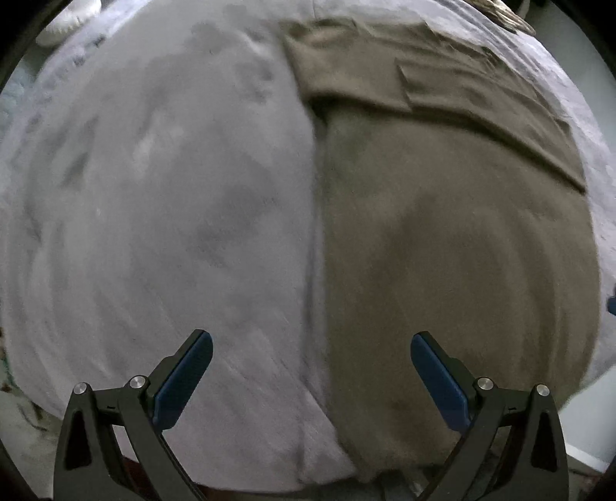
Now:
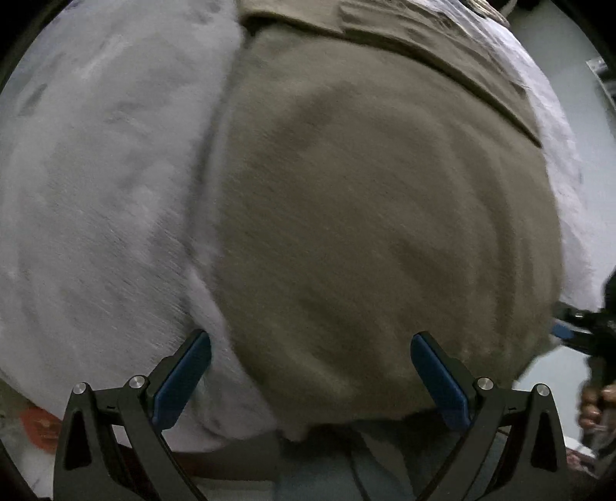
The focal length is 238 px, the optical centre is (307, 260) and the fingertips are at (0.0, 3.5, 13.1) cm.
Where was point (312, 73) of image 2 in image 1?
[392, 184]
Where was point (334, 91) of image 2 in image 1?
[417, 208]
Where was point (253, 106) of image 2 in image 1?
[344, 238]
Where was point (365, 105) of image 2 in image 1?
[444, 222]
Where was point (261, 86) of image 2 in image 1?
[348, 208]
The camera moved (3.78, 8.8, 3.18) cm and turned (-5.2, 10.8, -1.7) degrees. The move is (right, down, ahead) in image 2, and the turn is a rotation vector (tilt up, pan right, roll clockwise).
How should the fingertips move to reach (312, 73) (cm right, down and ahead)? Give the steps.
In image 1: (392, 184)
Lens distortion: too large to triangulate
Estimated depth ≈ 17.0 cm
Right of the camera ≈ 0.5 cm
Down from the camera ≈ -17.3 cm
From the fingertips = (right, down, depth) − fingertips = (0.5, -17.3, 17.0) − (0.0, 3.5, 13.1) = (0.5, -20.8, 3.9) cm
Is that point where the fingertips would close? no
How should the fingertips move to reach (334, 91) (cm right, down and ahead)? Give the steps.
In image 1: (417, 208)
Lens distortion: too large to triangulate
Estimated depth ≈ 17.2 cm
Right of the camera ≈ 2.5 cm
Down from the camera ≈ -15.1 cm
From the fingertips = (right, down, depth) − fingertips = (2.5, -15.1, 17.2) − (0.0, 3.5, 13.1) = (2.5, -18.6, 4.1) cm
Is that point where the fingertips would close? no
